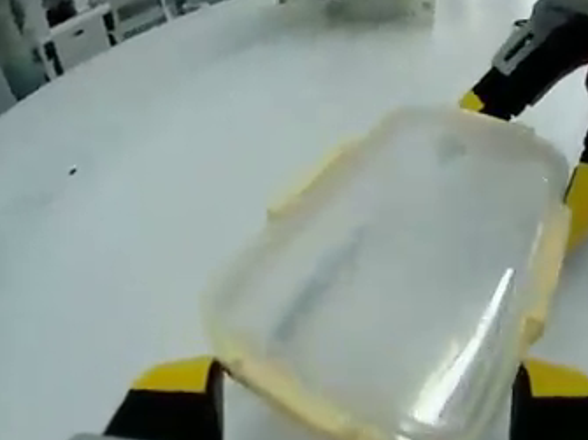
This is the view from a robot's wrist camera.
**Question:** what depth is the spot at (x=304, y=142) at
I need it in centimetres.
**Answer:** 32.6 cm

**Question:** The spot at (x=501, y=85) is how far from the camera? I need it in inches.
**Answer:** 7.4 in

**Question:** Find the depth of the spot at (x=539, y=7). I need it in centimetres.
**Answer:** 16.5 cm

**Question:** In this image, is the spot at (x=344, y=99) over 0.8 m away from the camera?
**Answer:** no

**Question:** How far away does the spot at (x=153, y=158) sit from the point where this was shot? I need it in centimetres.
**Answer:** 35.5 cm

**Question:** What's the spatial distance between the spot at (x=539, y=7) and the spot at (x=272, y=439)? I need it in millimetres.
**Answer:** 288 mm

